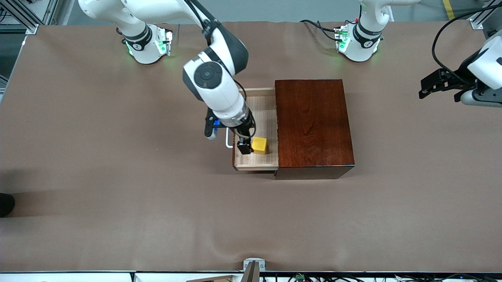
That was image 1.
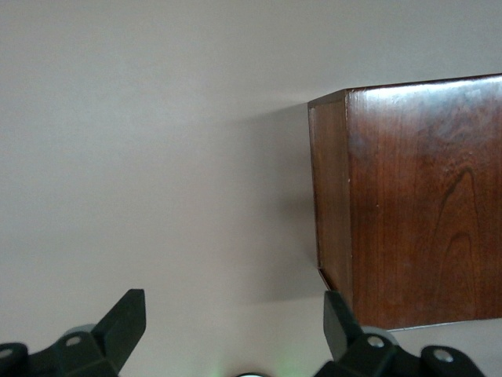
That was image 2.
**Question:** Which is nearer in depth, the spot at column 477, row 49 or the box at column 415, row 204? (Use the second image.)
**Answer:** the box at column 415, row 204

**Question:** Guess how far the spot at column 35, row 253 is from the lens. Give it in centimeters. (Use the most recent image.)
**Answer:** 61.3 cm

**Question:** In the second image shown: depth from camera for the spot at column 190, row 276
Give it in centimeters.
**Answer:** 63.7 cm

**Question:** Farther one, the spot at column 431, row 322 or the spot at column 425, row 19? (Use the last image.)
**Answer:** the spot at column 425, row 19

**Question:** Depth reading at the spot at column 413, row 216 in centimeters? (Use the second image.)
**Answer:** 40.5 cm

